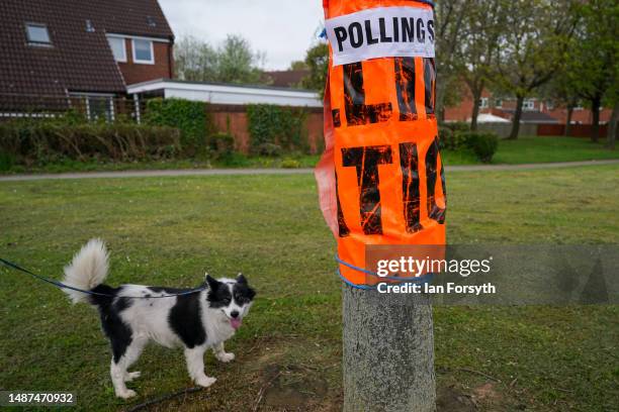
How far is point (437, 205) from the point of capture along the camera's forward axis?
2.49 meters

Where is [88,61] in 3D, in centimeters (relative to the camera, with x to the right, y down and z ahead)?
(-1268, -833, 2653)

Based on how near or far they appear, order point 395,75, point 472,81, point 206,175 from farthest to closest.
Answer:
point 472,81
point 206,175
point 395,75

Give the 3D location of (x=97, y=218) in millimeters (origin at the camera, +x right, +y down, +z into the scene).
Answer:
(-4163, 248, 9086)

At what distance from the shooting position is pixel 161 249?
6969 mm

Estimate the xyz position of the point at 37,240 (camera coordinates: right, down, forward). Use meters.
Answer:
(-4.34, 0.56, 7.39)

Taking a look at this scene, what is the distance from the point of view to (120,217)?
9.23 metres

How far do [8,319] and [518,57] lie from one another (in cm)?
3506

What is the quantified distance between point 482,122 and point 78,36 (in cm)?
4530

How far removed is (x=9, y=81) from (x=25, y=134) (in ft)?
32.9

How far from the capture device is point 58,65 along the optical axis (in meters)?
25.6

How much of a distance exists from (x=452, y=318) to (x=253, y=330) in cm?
197

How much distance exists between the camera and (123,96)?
26969 millimetres

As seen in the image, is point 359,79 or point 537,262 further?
point 537,262

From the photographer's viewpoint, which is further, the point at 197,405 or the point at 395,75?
the point at 197,405

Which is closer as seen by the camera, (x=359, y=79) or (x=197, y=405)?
(x=359, y=79)

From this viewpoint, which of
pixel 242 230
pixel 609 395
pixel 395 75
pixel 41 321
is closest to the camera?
pixel 395 75

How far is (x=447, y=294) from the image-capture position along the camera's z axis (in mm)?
4508

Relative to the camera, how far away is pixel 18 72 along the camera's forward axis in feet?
79.5

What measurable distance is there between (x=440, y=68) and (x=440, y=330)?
76.7 ft

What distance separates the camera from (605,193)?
12.3 metres

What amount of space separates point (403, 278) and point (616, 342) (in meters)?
2.83

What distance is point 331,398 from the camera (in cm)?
331
